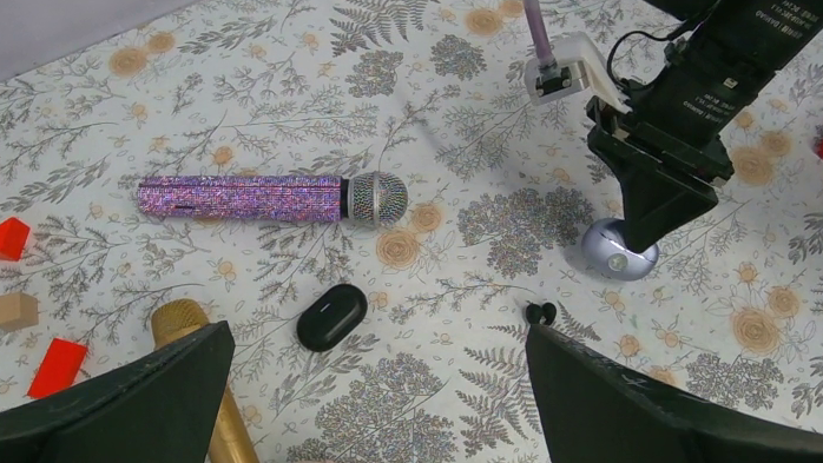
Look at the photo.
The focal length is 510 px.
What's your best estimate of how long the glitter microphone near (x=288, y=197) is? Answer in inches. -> 9.3 inches
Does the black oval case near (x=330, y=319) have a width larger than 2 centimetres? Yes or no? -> yes
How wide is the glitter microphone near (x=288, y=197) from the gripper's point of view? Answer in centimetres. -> 3.7 centimetres
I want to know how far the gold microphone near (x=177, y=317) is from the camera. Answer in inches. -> 15.7 inches
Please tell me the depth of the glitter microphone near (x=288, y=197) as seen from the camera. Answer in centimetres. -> 44.1 centimetres
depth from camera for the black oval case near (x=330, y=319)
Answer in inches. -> 16.6 inches
